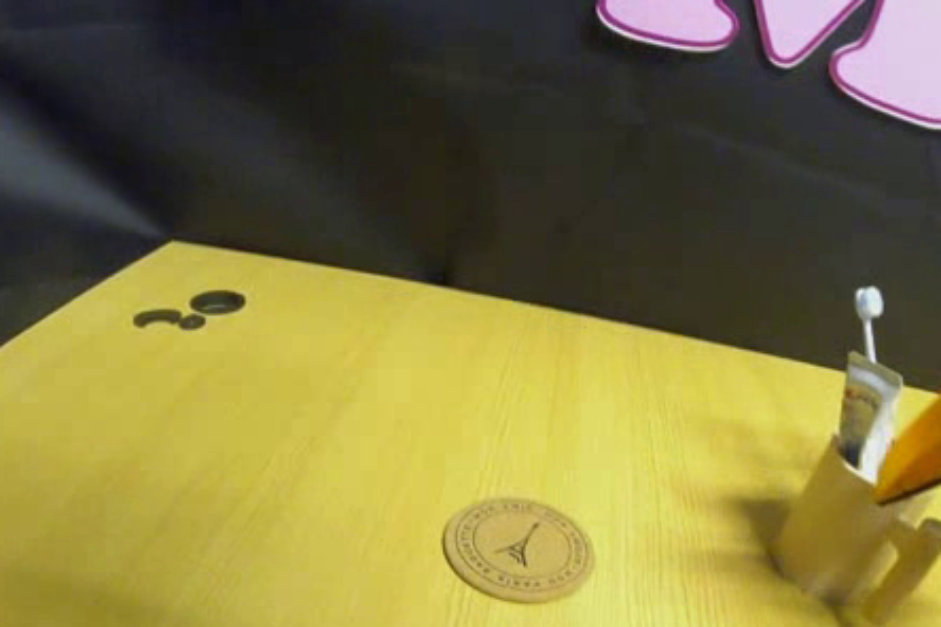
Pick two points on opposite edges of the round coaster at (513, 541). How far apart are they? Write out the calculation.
True span: about 8.8 cm
Edges: (445, 531), (591, 568)
Apparent span = sqrt((591 - 445)^2 + (568 - 531)^2) = 151 px
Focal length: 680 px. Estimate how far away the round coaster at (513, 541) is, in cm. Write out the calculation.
Distance from the camera = focal length * true span / apparent span = 680 * 8.8 / 151 = 39.6 cm
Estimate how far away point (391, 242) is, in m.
0.652
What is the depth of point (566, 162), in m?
0.577
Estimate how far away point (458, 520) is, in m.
0.395
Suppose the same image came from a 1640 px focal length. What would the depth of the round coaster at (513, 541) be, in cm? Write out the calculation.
Distance from the camera = focal length * true span / apparent span = 1640 * 8.8 / 151 = 95.6 cm
